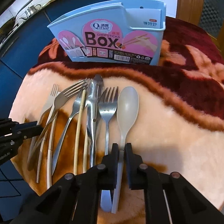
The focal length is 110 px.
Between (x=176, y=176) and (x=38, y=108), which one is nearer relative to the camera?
(x=176, y=176)

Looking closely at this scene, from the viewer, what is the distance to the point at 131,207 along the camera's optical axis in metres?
0.09

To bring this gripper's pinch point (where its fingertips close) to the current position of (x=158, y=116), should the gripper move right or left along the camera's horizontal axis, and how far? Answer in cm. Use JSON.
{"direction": "right", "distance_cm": 4.6}

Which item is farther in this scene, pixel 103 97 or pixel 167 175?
pixel 103 97

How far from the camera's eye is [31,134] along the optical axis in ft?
0.45

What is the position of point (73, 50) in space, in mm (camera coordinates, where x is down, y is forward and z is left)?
(-120, 172, 77)

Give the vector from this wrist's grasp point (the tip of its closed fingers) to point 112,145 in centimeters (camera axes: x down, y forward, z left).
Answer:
(-0.9, -1.2, 1.1)

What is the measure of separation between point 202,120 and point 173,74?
3.28 inches

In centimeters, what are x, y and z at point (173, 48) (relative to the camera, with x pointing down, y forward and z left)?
(-13.7, 16.2, -12.2)

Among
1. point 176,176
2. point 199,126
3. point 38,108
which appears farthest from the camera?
point 38,108

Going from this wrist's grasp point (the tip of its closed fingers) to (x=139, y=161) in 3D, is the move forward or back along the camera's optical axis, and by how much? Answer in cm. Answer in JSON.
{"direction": "back", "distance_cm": 4.3}

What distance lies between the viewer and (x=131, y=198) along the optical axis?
0.313 feet

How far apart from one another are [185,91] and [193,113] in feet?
0.11

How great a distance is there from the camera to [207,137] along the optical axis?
0.317 feet

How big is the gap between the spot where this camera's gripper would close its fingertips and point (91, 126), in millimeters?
46

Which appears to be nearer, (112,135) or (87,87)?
(112,135)

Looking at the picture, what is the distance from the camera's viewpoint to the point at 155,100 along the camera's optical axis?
0.13 m

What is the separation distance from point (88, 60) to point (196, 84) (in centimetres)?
19.7

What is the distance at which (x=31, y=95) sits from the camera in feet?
0.67

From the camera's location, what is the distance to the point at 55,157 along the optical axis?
136mm

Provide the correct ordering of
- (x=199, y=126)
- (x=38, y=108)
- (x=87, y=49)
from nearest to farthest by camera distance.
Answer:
(x=199, y=126), (x=87, y=49), (x=38, y=108)

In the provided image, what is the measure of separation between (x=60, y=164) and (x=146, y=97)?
0.513 feet

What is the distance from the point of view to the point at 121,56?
158 millimetres

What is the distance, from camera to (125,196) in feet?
0.32

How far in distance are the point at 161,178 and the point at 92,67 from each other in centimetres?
19.0

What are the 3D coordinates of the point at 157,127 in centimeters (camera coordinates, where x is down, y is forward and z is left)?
(1.8, 12.0, -5.6)

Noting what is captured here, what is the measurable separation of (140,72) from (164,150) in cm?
11.7
